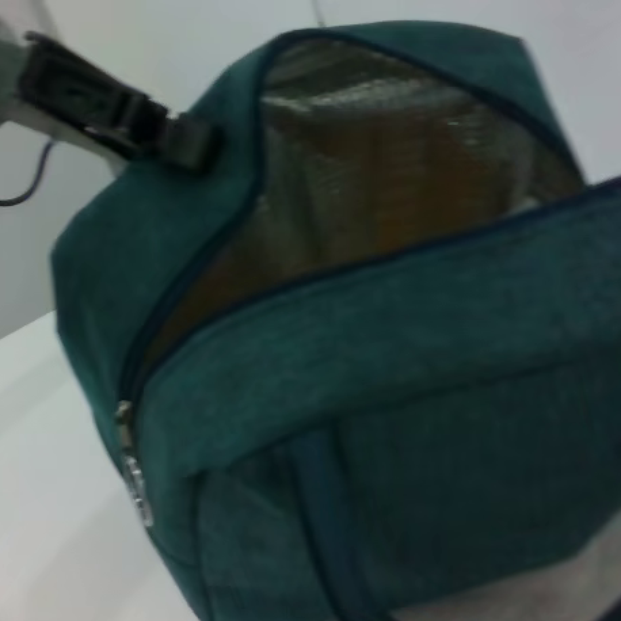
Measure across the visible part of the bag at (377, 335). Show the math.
True size ~ 22.0 cm
Opposite edges: (157, 549), (569, 149)
Size in pixels = sqrt((569 - 157)**2 + (549 - 149)**2) = 574 px
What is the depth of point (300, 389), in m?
0.246
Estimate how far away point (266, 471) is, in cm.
25.4
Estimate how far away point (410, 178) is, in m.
0.344
